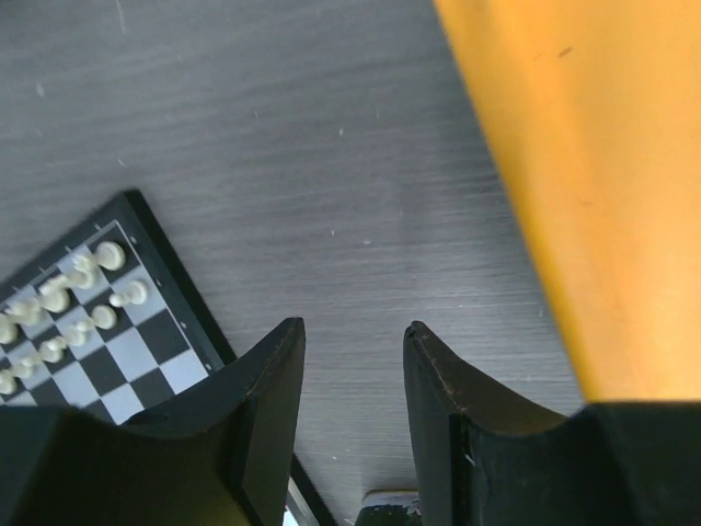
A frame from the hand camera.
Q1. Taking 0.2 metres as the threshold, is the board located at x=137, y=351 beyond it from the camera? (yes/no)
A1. Yes

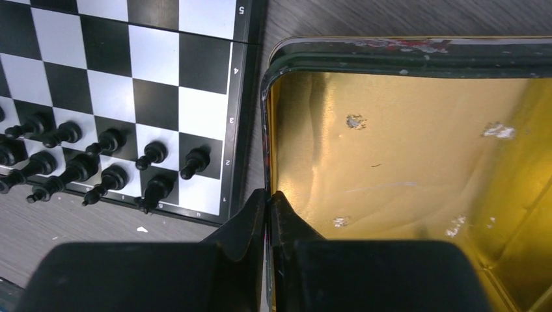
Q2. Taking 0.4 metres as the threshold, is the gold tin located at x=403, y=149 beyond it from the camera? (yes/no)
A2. No

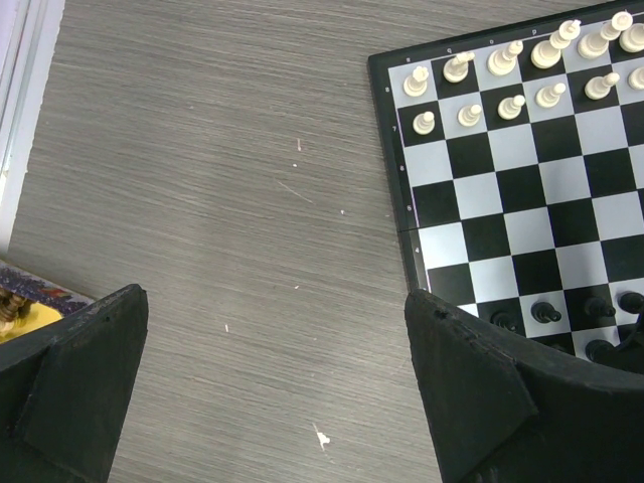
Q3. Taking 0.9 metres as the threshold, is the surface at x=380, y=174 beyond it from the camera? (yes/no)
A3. No

